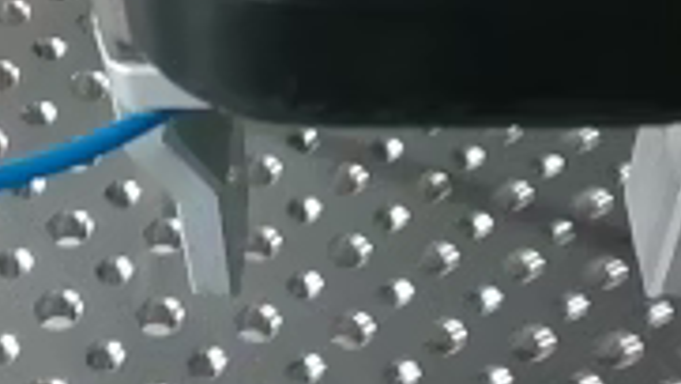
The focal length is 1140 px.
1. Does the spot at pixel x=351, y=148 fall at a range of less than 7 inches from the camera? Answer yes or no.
no
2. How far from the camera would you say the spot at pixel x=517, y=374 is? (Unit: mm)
approx. 242 millimeters
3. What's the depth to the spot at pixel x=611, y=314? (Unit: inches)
approx. 10.1 inches
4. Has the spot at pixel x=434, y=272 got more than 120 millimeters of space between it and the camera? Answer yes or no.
yes
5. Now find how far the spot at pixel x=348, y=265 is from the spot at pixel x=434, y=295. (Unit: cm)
approx. 2.0 centimeters
